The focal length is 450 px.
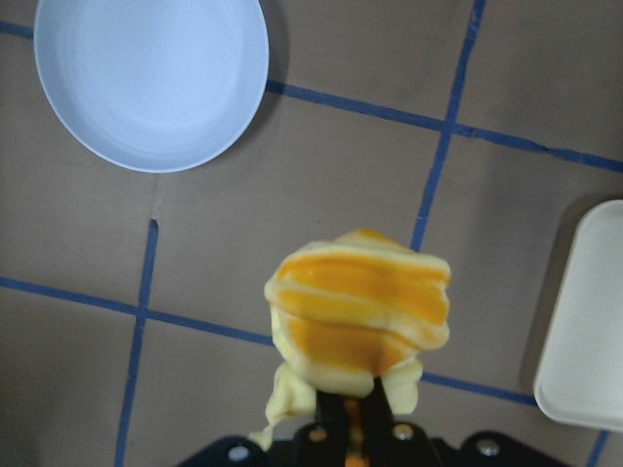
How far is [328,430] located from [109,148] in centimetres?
36.4

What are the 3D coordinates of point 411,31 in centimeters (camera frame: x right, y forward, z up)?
(8.4, 39.0, 17.4)

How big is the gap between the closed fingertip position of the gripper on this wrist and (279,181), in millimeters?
284

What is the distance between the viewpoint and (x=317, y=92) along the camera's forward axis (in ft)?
1.324

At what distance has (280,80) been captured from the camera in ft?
1.322

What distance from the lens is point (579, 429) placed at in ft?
1.502

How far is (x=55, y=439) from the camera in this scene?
19.02 inches

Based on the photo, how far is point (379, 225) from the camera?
42.4 centimetres

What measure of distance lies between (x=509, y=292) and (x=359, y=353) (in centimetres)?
33.9

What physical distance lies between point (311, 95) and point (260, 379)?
0.282m

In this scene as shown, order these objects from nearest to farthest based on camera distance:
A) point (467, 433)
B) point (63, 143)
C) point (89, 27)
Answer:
point (89, 27) < point (63, 143) < point (467, 433)

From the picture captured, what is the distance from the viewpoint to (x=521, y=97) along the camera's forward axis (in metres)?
0.398

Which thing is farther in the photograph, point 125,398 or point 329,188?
point 125,398

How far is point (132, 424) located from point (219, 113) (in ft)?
1.097

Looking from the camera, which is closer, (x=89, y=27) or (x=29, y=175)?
(x=89, y=27)

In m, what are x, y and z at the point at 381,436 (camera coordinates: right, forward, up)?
(0.017, 0.114, -0.051)

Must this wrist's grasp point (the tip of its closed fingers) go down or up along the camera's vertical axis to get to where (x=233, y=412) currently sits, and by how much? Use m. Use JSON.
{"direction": "down", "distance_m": 0.127}

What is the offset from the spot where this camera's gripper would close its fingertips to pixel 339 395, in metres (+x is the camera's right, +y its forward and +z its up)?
(-0.004, -0.022, 0.008)

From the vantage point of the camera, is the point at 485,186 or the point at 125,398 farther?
the point at 125,398

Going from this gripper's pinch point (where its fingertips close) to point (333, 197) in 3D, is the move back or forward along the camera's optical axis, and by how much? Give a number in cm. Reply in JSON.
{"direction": "forward", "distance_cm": 26.1}

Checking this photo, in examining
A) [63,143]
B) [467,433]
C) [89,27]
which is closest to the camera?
[89,27]

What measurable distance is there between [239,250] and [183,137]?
116 millimetres

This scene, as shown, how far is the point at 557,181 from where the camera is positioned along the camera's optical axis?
41.1 centimetres

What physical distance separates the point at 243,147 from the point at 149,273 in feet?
0.509

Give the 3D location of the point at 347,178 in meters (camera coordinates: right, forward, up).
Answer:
(0.031, 0.417, 0.051)

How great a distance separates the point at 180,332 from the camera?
453mm

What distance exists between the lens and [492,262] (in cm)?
42.8
